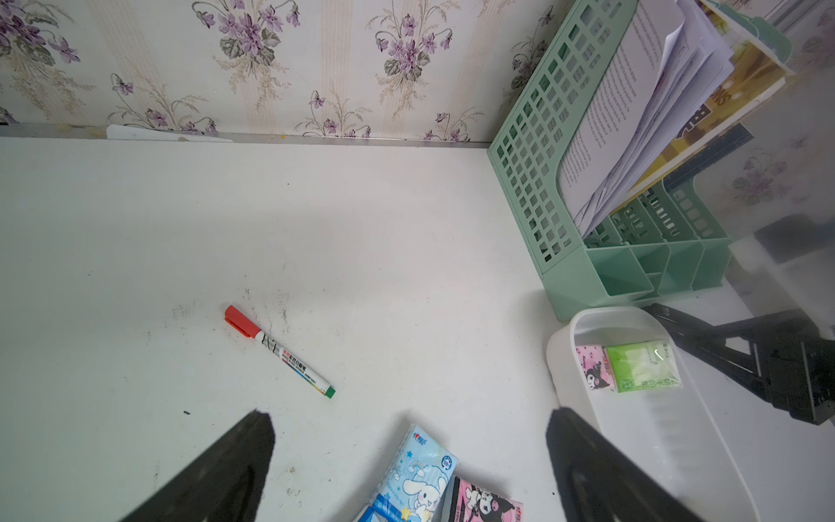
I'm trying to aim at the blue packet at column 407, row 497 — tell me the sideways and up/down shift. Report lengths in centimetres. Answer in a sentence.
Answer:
Getting the TCP in line with the blue packet at column 407, row 497 takes 0.5cm to the left and 21.3cm down.
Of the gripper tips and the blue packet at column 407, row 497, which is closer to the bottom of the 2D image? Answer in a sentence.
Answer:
The blue packet at column 407, row 497 is closer to the bottom edge than the gripper tips.
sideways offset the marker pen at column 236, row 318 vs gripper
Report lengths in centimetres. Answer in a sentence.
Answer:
Seen from the wrist camera, the marker pen at column 236, row 318 is offset from the fingertips by 18.7cm to the left.
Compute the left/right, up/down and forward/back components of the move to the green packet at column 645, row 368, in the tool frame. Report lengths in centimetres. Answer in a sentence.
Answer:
The hand-frame displacement from the fingertips to the green packet at column 645, row 368 is 30.3cm to the right, 20.5cm down and 21.6cm forward.
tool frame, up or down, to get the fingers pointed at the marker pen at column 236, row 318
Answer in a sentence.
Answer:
To aim directly at the marker pen at column 236, row 318, the end effector must shift, in its own frame, down.
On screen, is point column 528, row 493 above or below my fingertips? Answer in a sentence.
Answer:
In the photo, point column 528, row 493 is below the fingertips.
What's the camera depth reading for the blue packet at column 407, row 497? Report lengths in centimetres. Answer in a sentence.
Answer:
The range from the camera to the blue packet at column 407, row 497 is 26.5cm.
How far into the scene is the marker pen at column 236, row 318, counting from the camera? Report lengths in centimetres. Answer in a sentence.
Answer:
The marker pen at column 236, row 318 has a depth from the camera of 31.2cm.
